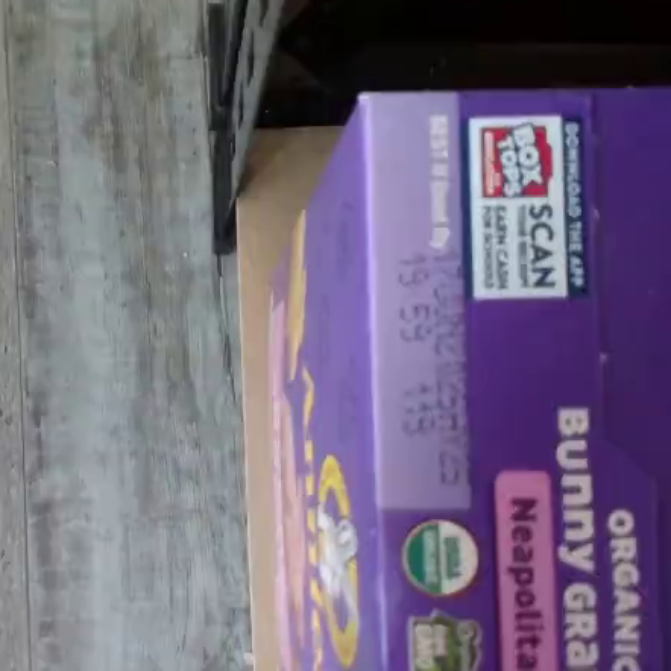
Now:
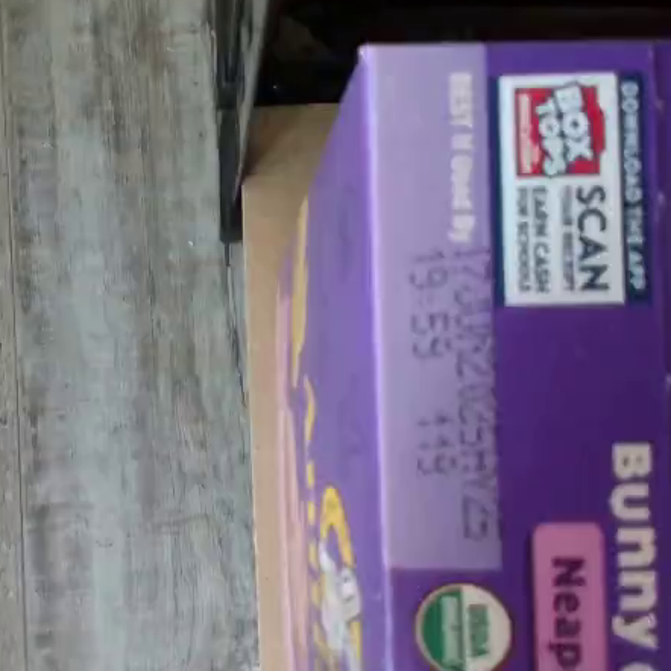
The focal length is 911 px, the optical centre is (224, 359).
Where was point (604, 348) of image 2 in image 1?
[552, 333]
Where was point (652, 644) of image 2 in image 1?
[590, 568]
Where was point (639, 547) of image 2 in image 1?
[580, 490]
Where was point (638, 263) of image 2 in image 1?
[578, 265]
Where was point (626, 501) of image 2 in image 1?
[568, 454]
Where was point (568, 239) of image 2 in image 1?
[523, 246]
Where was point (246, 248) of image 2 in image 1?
[240, 259]
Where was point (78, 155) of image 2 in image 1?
[79, 172]
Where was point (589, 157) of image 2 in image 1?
[540, 182]
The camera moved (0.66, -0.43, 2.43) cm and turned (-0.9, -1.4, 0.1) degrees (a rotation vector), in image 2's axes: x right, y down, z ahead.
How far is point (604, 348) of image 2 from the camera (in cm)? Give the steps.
Match in image 1: (552, 333)
Lens distortion: small
With the camera's turn undone = (552, 333) rotated by (0.9, 1.4, -0.1) degrees = (578, 318)
Parallax in y = 318 - 348 = -30 px
Pixels from centre = 318 - 359 = -41 px
Depth = (focal length * move down - pixels from centre * move ahead) / parallax = (911 * (-0.43) - (-41) * 2.43) / (-30) = (-391.73 - (-99.63)) / (-30) = -292.1 / (-30) = 9.7 cm
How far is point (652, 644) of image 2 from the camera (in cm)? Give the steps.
Match in image 1: (590, 568)
Lens distortion: small
With the camera's turn undone = (590, 568) rotated by (0.9, 1.4, -0.1) degrees = (615, 554)
Parallax in y = 554 - 644 = -90 px
Pixels from centre = 554 - 359 = 195 px
Depth = (focal length * move down - pixels from centre * move ahead) / parallax = (911 * (-0.43) - 195 * 2.43) / (-90) = (-391.73 - 473.85) / (-90) = -865.58 / (-90) = 9.6 cm
